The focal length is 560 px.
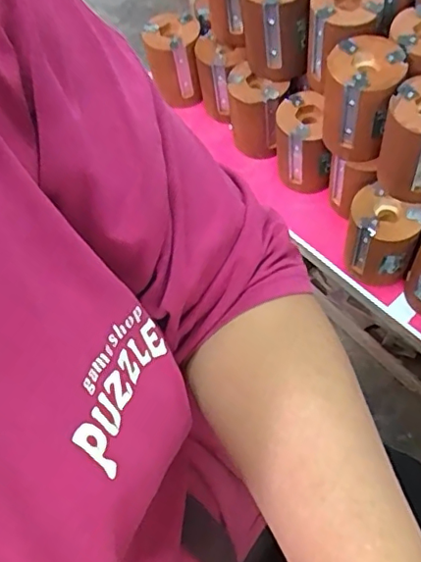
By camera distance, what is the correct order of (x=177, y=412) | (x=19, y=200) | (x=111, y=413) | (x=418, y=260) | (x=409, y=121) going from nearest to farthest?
(x=19, y=200) < (x=111, y=413) < (x=177, y=412) < (x=409, y=121) < (x=418, y=260)

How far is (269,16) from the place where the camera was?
0.644 metres

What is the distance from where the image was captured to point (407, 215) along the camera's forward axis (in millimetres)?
595

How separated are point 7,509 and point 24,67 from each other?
0.142m

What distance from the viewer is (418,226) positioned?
0.581 meters

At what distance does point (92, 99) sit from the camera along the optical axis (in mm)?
204

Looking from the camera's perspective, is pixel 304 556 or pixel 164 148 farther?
pixel 164 148

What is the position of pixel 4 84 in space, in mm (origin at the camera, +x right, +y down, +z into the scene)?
(-63, -60, 181)

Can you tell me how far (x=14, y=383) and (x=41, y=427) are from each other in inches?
0.70

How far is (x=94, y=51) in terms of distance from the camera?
209 mm

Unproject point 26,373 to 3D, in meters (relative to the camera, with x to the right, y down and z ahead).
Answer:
(-0.059, 0.030, 0.184)

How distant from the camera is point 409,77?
0.550 meters

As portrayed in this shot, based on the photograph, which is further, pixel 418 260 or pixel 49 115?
pixel 418 260

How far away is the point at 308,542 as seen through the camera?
0.200 m

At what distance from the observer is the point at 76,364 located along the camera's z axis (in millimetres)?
199

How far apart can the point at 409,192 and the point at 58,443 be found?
0.514m

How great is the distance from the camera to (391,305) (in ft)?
2.123

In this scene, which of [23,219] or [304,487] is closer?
[23,219]

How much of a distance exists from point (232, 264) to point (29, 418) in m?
0.118

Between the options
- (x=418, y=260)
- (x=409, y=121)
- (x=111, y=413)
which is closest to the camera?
(x=111, y=413)

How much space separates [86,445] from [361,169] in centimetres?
52.4

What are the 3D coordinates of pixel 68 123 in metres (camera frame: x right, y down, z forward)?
(-0.047, -0.053, 0.195)

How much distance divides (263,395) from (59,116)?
0.134 m
